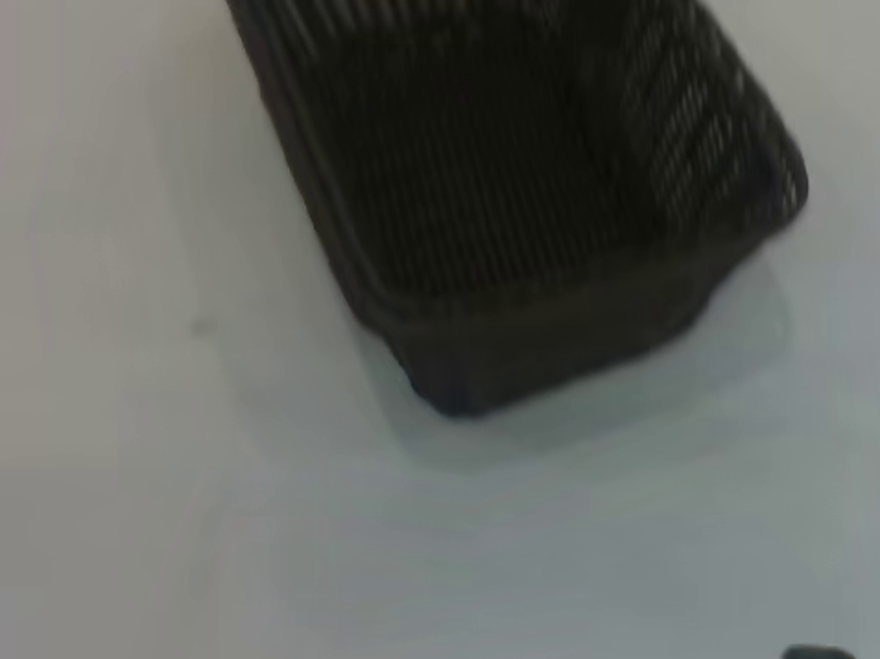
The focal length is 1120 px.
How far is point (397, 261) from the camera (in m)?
0.549
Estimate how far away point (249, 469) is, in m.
0.504
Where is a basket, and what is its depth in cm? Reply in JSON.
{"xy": [535, 176], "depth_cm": 57.9}
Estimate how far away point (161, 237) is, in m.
0.573
